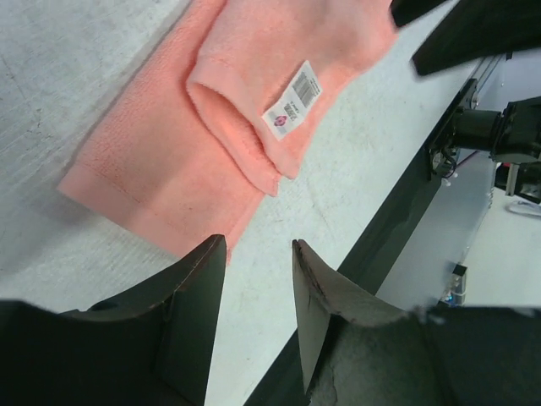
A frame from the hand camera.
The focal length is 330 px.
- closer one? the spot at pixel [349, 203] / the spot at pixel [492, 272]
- the spot at pixel [349, 203]
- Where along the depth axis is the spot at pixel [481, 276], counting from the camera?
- 230.3 centimeters
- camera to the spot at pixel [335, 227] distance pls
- 35.4 centimeters
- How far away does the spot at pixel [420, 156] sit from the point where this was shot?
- 47.9 centimeters
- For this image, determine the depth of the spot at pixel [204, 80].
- 16.6 centimeters
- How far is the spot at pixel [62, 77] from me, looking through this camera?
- 14.5 centimeters
